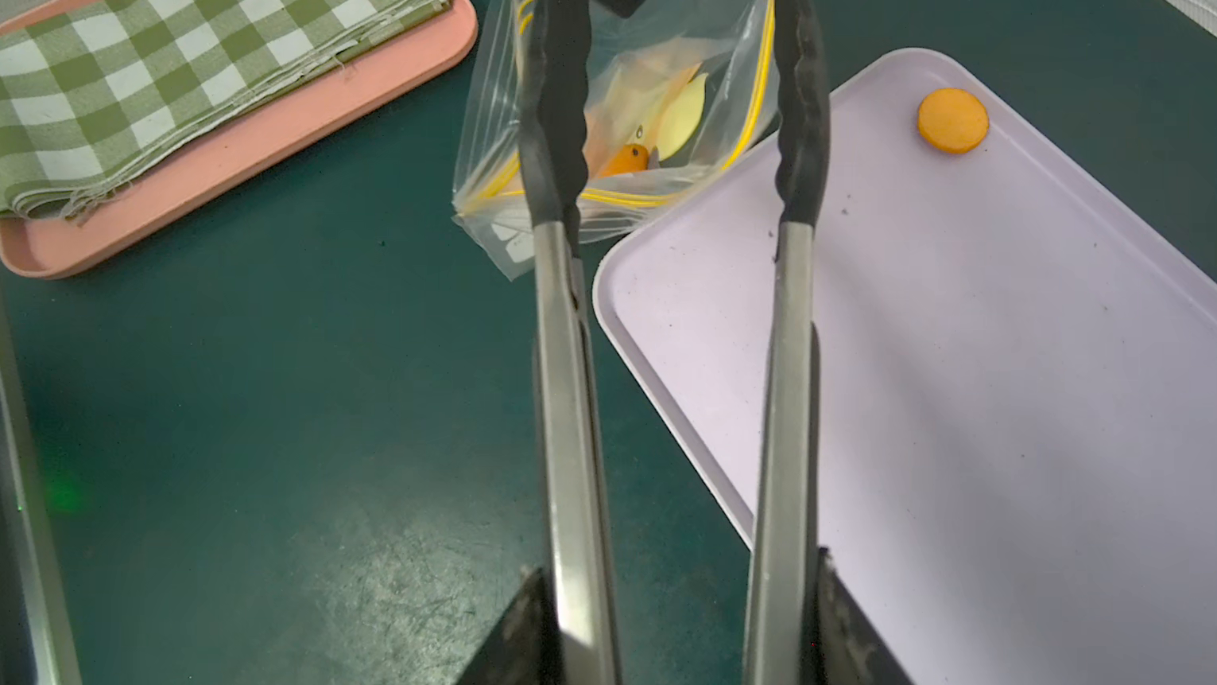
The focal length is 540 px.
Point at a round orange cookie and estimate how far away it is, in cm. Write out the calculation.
Location: (954, 119)
Endpoints: (928, 95), (977, 145)
Span in pixels = √((977 - 928)² + (145 - 95)²) = 70 px
Actual span ≈ 4.1 cm
Depth = focal length · actual span / span in pixels = 540 · 4.1 / 70 = 31.6 cm
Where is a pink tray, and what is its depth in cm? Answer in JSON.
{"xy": [53, 248], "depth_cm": 32.1}
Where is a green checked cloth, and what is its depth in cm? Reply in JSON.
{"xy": [117, 79], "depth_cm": 35.8}
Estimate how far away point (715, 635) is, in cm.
24.5
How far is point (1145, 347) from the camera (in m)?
0.284
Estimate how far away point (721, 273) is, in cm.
30.8
